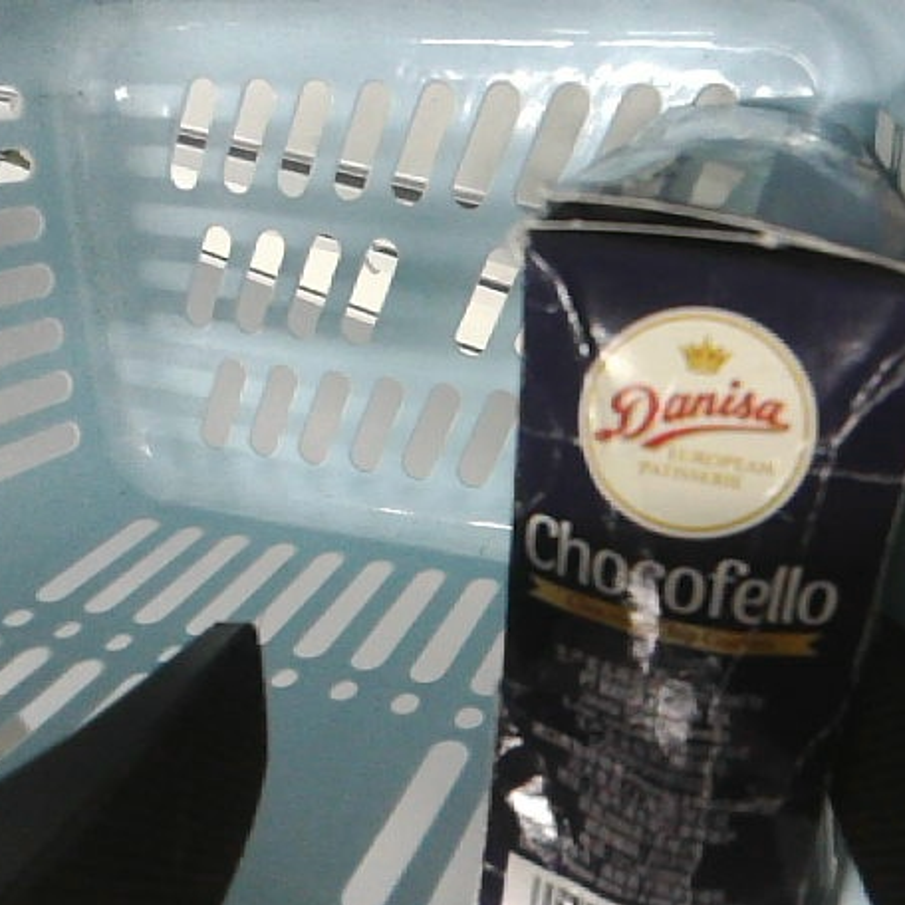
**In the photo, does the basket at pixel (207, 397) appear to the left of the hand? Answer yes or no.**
Yes

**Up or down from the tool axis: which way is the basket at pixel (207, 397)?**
Down

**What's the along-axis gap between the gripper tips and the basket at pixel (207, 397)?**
Around 19.7 cm

